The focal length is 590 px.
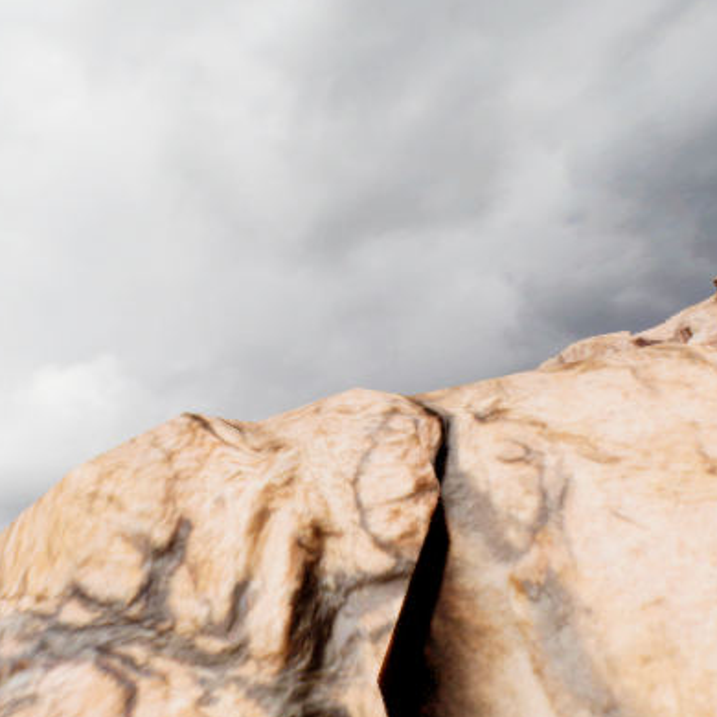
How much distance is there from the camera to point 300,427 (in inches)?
346

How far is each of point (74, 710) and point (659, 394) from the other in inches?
377

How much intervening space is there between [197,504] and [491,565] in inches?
150

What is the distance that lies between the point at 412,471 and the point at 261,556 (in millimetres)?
2453

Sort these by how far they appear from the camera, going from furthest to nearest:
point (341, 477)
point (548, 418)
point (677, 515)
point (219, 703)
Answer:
point (548, 418), point (677, 515), point (341, 477), point (219, 703)

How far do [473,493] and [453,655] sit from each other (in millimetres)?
2340

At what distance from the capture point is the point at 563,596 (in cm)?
753

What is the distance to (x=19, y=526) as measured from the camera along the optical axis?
25.4 feet

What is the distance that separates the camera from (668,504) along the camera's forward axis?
838 centimetres

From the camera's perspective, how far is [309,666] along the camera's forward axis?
5743 millimetres

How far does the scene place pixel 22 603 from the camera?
6.80m

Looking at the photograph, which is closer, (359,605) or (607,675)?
(359,605)

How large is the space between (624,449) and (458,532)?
2.97 meters

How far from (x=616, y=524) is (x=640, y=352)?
5420 mm

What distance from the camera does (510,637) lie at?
23.8 ft

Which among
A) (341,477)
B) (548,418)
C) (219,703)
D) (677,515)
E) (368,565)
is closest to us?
(219,703)

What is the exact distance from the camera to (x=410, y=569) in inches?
264

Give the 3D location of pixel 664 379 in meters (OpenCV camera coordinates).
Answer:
(5.68, 0.35, 11.12)

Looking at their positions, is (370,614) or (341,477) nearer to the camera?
(370,614)

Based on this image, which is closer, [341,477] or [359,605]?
[359,605]

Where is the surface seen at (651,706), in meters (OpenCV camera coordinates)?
(2.96, 3.45, 6.53)

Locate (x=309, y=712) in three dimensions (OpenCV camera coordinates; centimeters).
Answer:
(-40, 286, 531)

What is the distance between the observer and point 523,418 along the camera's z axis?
32.8ft
